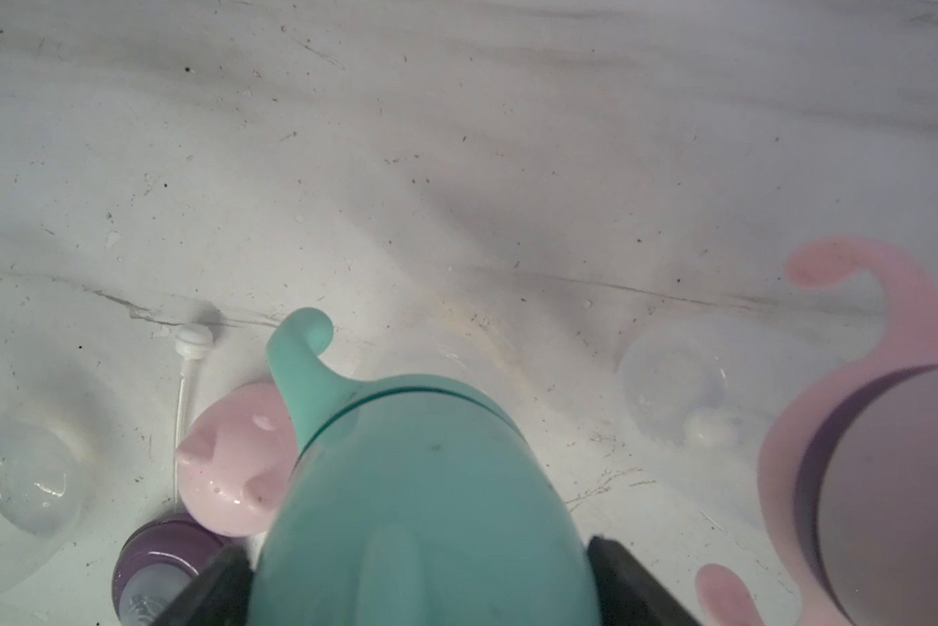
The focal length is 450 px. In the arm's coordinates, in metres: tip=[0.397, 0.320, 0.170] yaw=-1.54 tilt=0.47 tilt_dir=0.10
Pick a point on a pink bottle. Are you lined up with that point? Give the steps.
Pink bottle: pixel (913, 459)
Where the gripper would land: (418, 569)
Error right in the image ≈ 0.101 m
Error up in the image ≈ 0.023 m
Image right, in the arm's axes = (cos(yaw), sin(yaw)) = (cos(-1.54), sin(-1.54)) = (0.031, -1.000)
Image up, in the arm's axes = (-sin(yaw), cos(yaw)) = (1.000, 0.031)
Move = error right × image right + error up × image up = 0.101 × (0.031, -1.000) + 0.023 × (1.000, 0.031) = (0.026, -0.100) m
New position = tip + move = (0.397, 0.320) + (0.026, -0.100) = (0.423, 0.220) m
Length of the move = √(0.026² + (-0.100)²) = 0.103 m
Lined up (within 0.02 m)? 0.103 ≥ 0.02, so no
